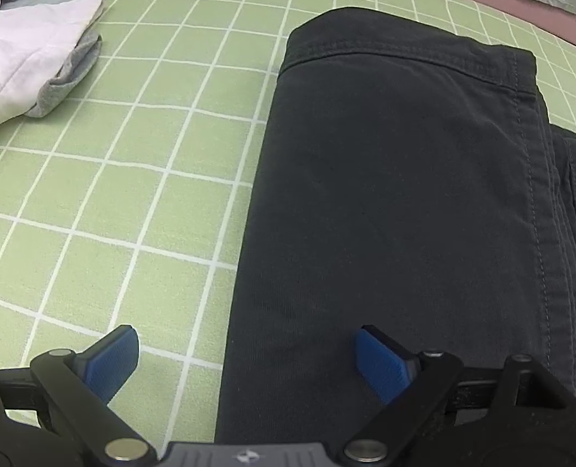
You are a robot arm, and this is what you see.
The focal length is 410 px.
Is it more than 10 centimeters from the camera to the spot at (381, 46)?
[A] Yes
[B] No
[A] Yes
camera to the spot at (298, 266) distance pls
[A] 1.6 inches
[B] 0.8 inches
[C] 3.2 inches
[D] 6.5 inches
[D] 6.5 inches
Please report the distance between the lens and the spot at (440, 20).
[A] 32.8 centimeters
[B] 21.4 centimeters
[A] 32.8 centimeters
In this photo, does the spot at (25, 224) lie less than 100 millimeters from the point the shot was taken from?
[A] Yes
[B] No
[B] No
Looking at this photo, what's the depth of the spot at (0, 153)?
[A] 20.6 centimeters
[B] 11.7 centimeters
[A] 20.6 centimeters
